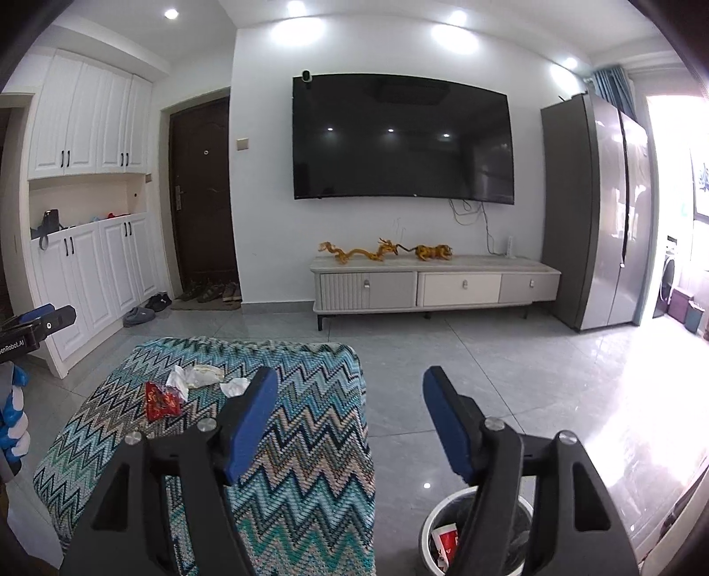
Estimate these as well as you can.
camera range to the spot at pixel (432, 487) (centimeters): 67.3
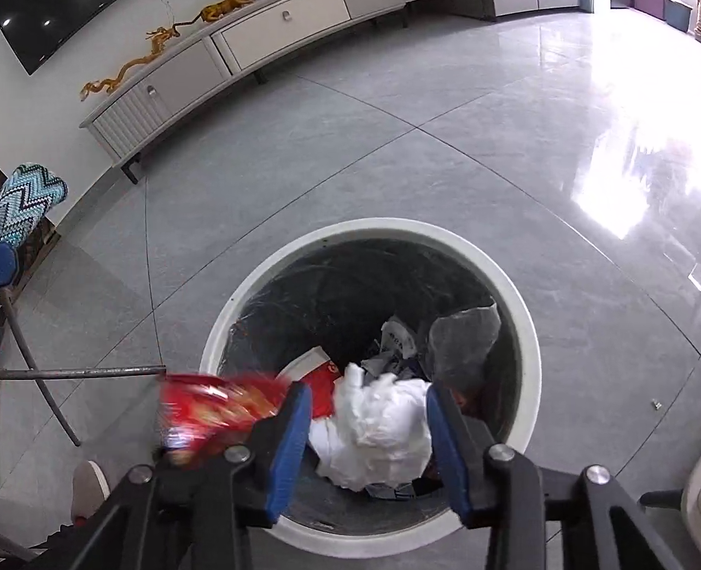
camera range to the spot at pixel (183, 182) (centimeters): 102.3
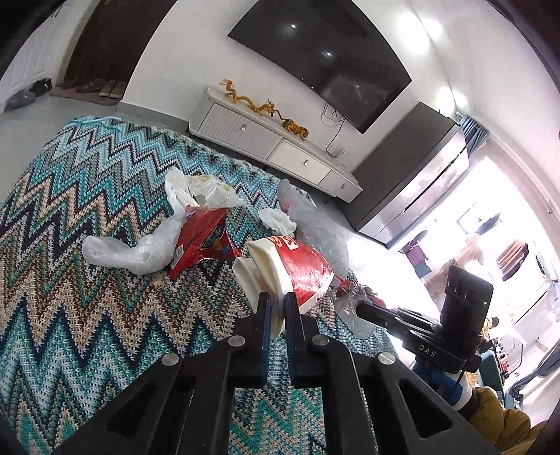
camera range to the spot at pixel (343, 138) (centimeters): 191.1
